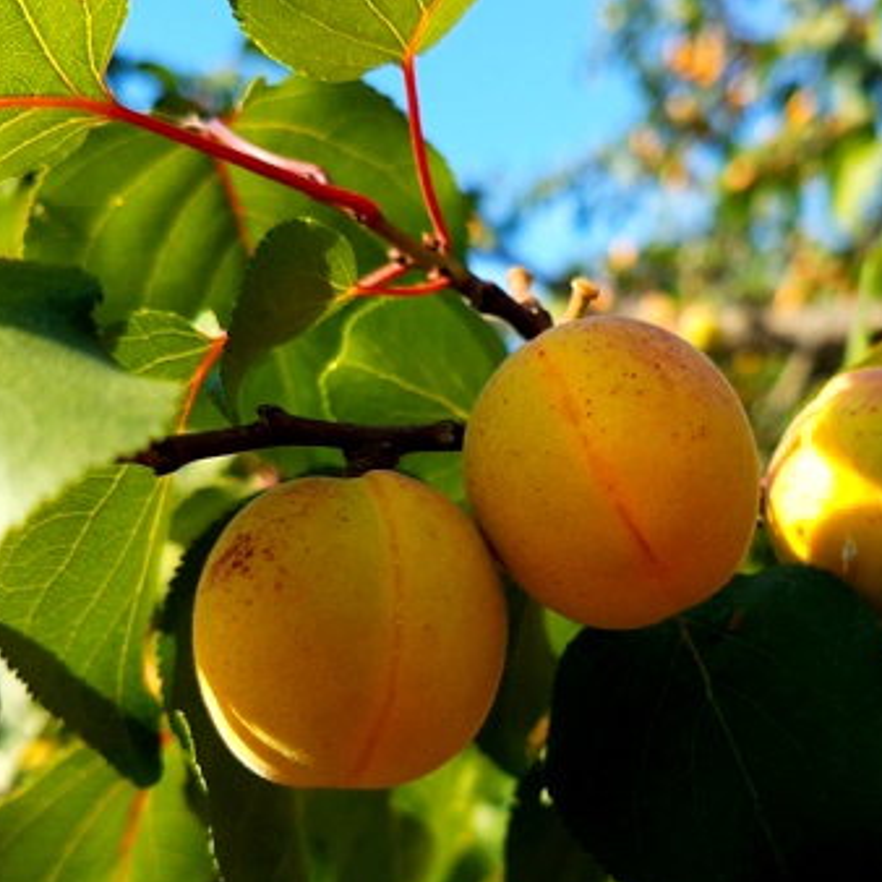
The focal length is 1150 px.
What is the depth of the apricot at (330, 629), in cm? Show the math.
Edge pixels: (190, 625), (509, 625)
Actual size ≈ 4.1 cm
Size in the image = 509 − 190 = 319 px
Depth = focal length × actual size ÷ size in the image = 1150 × 4.1 ÷ 319 = 14.8 cm
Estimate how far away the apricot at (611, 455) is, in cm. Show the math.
Edge pixels: (611, 317), (611, 630)
Actual size ≈ 4.2 cm
Size in the image = 630 − 317 = 313 px
Depth = focal length × actual size ÷ size in the image = 1150 × 4.2 ÷ 313 = 15.4 cm
